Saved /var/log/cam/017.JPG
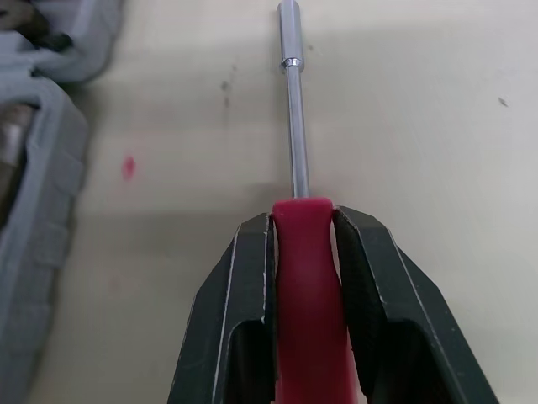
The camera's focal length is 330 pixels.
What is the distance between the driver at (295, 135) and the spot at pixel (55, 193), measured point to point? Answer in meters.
0.084 m
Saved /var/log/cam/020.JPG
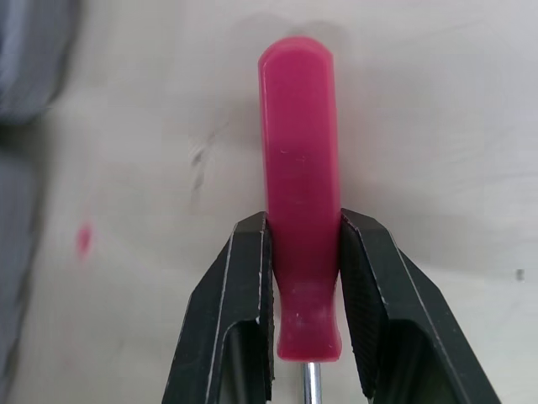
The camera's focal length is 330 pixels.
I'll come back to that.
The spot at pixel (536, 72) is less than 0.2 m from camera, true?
Yes
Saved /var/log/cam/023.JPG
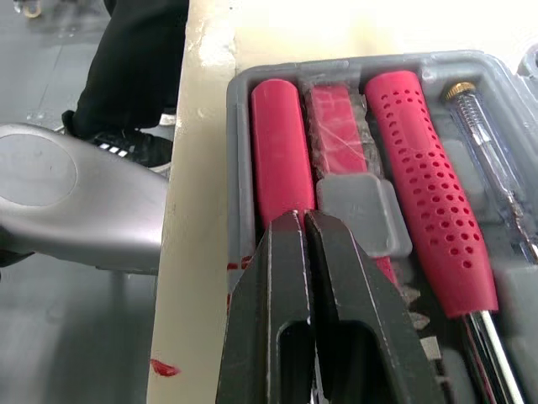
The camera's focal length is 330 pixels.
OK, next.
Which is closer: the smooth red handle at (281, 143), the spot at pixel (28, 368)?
The smooth red handle at (281, 143)
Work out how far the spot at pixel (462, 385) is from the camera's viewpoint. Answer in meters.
0.085 m
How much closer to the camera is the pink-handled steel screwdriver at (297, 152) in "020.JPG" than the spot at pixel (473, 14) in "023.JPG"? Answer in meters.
0.082 m
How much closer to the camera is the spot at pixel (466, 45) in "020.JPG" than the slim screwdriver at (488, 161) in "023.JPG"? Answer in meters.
0.023 m
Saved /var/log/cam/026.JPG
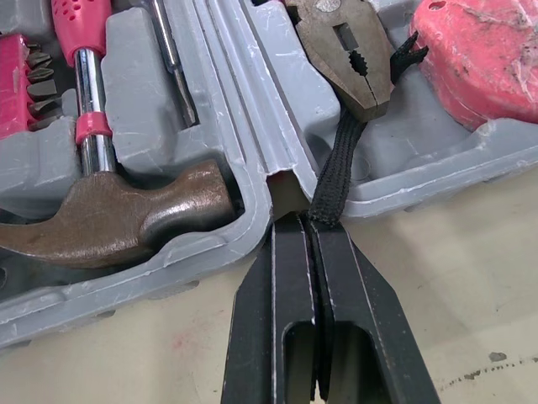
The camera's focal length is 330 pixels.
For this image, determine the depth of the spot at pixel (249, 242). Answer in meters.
0.082 m
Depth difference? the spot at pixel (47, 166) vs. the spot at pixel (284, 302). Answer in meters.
0.039 m
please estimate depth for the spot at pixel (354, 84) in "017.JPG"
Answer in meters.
0.120 m
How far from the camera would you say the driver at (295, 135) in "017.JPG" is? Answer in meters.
0.114 m
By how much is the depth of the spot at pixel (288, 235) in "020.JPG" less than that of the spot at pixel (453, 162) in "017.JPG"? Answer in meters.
0.020 m
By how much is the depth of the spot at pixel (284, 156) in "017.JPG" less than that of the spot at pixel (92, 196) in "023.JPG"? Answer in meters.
0.126 m
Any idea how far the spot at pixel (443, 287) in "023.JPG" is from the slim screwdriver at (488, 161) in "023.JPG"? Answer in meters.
0.051 m
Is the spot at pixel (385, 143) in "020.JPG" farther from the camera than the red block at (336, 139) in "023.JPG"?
No
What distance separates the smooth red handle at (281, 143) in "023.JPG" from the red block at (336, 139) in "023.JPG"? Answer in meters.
0.020 m
